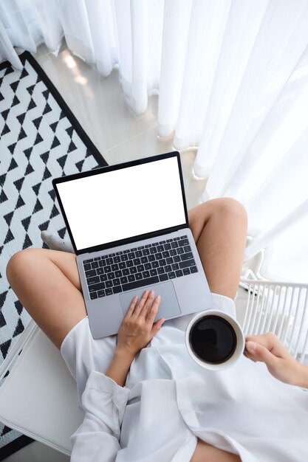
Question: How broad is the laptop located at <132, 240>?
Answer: 0.26 meters

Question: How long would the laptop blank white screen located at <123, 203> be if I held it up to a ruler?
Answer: 0.27 meters

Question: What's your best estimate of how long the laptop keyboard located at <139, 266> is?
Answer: 0.25 meters

